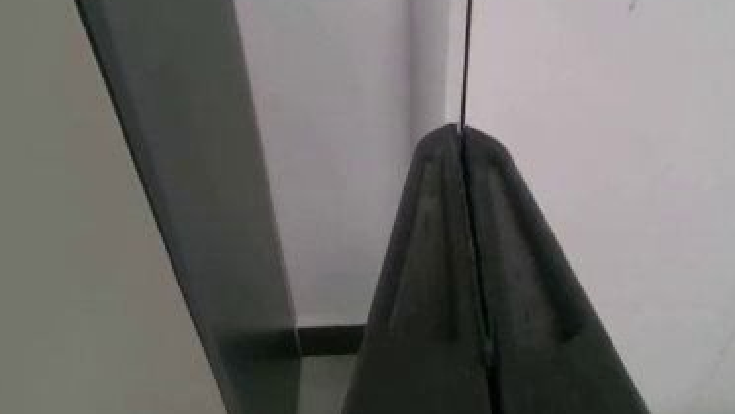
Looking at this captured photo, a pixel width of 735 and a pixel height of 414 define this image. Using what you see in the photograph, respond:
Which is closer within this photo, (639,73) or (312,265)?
(639,73)

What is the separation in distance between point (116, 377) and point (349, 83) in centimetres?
29.2

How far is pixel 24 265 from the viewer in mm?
375

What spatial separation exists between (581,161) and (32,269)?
12.21 inches

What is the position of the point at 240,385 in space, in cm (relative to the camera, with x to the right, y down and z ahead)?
(-9.6, 13.6, 50.4)

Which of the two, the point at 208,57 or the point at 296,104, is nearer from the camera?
the point at 208,57

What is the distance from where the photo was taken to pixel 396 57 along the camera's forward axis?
1.762ft

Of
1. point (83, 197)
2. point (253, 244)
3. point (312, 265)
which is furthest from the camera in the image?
point (312, 265)

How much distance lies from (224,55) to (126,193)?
0.538 ft

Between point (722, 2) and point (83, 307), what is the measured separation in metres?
0.38

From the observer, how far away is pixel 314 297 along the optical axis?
0.78 metres

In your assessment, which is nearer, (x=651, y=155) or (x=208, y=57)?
(x=651, y=155)

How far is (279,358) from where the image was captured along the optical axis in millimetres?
688

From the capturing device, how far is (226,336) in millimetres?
466

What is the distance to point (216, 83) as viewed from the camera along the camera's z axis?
0.45 meters

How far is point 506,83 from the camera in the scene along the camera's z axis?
0.920ft

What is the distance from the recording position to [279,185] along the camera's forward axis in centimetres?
64.3

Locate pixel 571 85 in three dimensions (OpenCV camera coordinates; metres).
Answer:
(0.092, -0.055, 0.281)

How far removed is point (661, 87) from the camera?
28.2cm

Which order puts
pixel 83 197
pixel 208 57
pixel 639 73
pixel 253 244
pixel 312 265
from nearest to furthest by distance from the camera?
pixel 639 73 → pixel 83 197 → pixel 208 57 → pixel 253 244 → pixel 312 265

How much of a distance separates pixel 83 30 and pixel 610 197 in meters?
0.27

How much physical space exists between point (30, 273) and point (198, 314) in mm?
98

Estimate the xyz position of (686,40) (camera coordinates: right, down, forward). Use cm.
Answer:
(13.8, -7.2, 26.4)
